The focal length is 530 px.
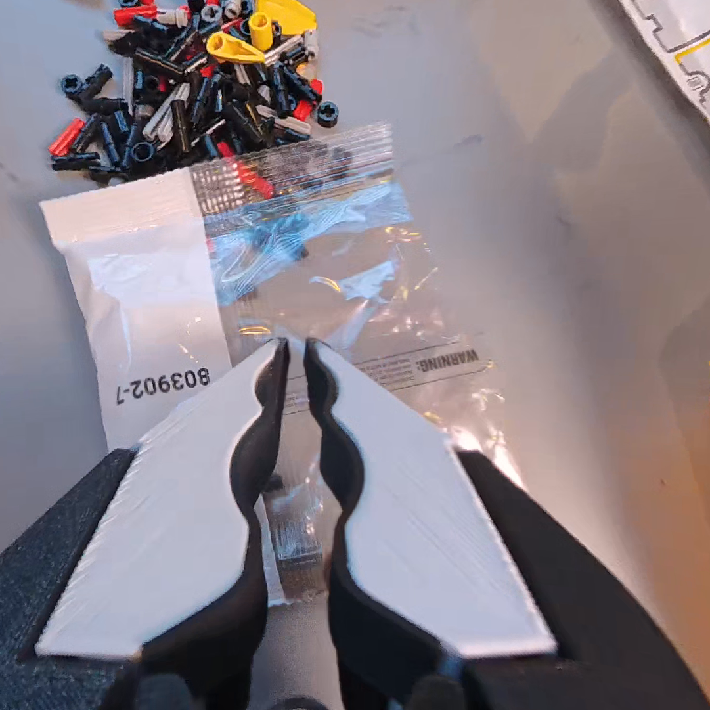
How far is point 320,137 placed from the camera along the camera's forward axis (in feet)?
0.631

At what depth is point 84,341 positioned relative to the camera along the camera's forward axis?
16.6cm

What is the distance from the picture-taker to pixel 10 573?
6.6 centimetres

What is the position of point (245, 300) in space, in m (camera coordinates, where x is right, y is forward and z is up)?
(-0.038, 0.175, 0.017)

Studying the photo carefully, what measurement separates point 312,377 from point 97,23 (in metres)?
0.168

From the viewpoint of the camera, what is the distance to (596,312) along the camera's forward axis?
0.185 meters

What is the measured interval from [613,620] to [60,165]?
7.87 inches

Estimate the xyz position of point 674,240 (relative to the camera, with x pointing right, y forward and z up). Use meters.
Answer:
(0.105, 0.194, 0.037)

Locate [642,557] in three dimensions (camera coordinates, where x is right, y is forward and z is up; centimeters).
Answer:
(8.5, 16.4, -6.2)

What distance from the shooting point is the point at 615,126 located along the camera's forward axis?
0.672 ft

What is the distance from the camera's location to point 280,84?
0.612 ft

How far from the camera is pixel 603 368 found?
180mm

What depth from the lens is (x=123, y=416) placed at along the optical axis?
0.526 ft

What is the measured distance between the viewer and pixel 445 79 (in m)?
0.204

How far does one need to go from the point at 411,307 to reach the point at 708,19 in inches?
5.87
